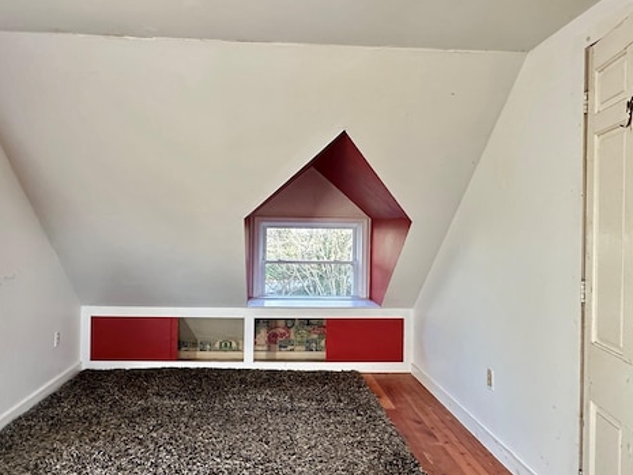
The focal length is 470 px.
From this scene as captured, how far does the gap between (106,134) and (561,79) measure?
7.81 feet

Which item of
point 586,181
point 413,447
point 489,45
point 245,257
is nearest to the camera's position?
point 586,181

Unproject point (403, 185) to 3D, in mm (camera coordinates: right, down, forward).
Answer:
(568, -342, 3166)

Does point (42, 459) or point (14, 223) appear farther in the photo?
point (14, 223)

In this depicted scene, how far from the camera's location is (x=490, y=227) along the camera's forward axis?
2.87m

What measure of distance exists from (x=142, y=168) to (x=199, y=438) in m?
1.67

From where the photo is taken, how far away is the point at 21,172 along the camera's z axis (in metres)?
2.85

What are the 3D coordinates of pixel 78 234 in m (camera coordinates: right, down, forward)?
(-1.72, -0.02, 3.33)

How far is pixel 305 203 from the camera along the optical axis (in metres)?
4.65

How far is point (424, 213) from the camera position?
334 cm

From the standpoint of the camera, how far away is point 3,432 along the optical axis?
2.70 m

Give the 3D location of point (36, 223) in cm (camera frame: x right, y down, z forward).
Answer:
(-193, -9, 315)

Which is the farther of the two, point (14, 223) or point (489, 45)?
point (14, 223)

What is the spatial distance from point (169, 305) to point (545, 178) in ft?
10.3

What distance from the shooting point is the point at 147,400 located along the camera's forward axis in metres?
3.33

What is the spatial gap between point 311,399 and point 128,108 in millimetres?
2340

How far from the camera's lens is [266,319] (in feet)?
14.1

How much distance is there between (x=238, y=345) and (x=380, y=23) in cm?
307

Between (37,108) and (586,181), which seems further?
(37,108)

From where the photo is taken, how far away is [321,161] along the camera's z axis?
408 centimetres

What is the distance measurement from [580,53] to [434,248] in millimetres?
1826

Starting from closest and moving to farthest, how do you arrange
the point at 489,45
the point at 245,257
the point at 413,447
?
the point at 489,45 → the point at 413,447 → the point at 245,257

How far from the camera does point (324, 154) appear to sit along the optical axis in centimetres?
376
